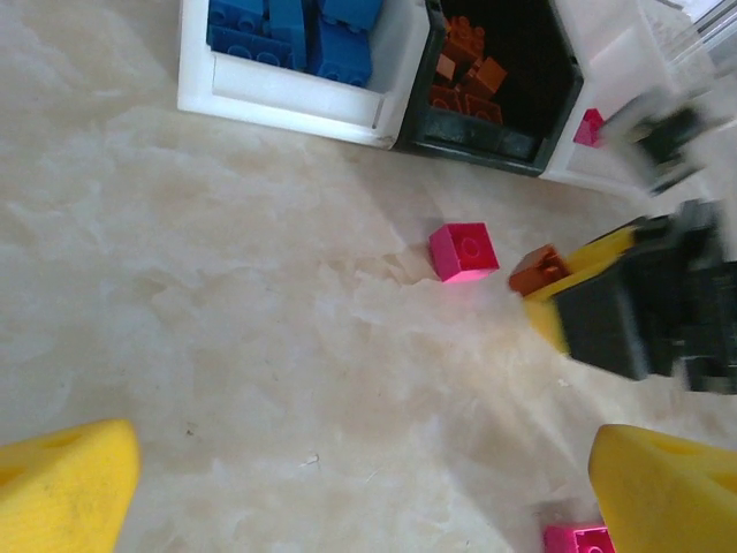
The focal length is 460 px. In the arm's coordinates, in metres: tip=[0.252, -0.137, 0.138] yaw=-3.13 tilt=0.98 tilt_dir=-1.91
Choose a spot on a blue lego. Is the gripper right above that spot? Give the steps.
Blue lego: at (226, 40)
Spot straight below the gripper: (231, 467)
Offset right in the picture ≈ -0.038 m
Offset up in the picture ≈ 0.213 m
Picture right, in the arm's axes = (cos(yaw), sin(yaw)) = (cos(-3.13), sin(-3.13)) = (-1.000, -0.012)
Picture up, in the arm's axes = (-sin(yaw), cos(yaw)) = (0.012, -1.000)
Move = offset right × picture right + offset up × picture up = -0.038 × (-1.000, -0.012) + 0.213 × (0.012, -1.000) = (0.041, -0.213) m
New position = tip + move = (0.252, -0.137) + (0.041, -0.213) = (0.293, -0.350) m
Distance to move = √(0.041² + (-0.213)²) = 0.217 m
Lined up (within 0.02 m)? 0.217 ≥ 0.02, so no
